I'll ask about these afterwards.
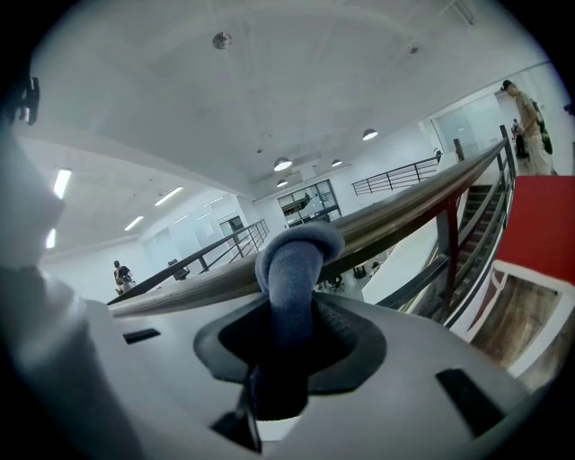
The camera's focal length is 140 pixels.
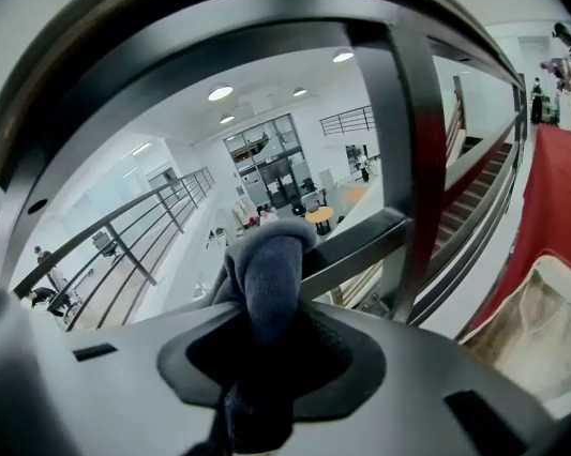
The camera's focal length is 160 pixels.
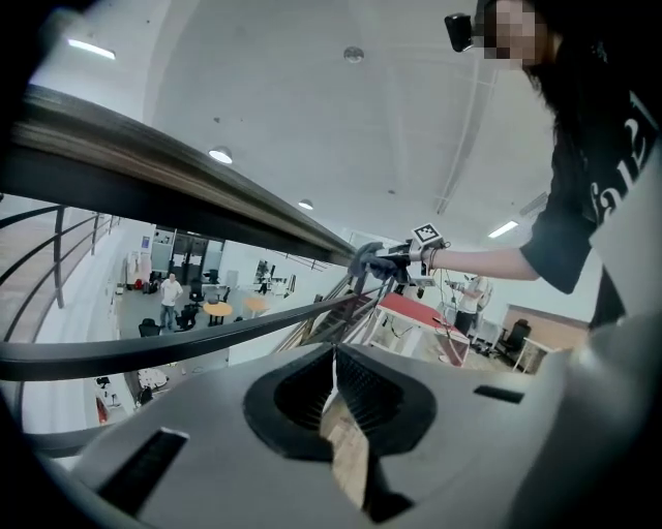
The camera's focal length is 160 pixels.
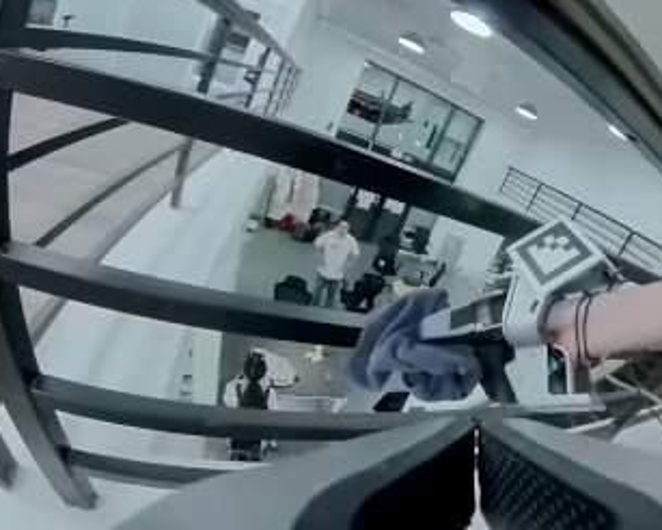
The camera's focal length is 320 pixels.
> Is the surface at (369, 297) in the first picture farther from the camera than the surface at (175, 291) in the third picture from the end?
Yes.
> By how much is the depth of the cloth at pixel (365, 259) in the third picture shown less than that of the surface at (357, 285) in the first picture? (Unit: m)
4.60m.
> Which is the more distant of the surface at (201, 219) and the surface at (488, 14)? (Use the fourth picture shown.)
The surface at (201, 219).
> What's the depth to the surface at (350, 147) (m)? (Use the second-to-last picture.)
About 3.40m.
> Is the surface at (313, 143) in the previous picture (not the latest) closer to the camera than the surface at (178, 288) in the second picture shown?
No.
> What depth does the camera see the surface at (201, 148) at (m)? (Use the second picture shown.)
About 6.66m.
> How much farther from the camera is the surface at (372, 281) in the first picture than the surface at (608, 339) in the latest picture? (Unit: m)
1.88m.
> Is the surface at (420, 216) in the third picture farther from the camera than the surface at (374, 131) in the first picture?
Yes.
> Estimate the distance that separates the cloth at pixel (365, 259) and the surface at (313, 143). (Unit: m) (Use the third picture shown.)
About 4.46m.
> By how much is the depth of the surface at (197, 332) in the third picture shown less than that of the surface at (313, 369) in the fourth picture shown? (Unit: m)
3.86m.
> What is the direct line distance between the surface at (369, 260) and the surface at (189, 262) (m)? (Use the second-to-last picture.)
About 9.27m.
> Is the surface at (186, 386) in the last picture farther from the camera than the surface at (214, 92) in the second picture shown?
Yes.
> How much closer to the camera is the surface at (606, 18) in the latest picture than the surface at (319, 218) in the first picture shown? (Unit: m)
8.80m.
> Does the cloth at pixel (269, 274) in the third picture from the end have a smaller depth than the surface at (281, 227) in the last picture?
Yes.
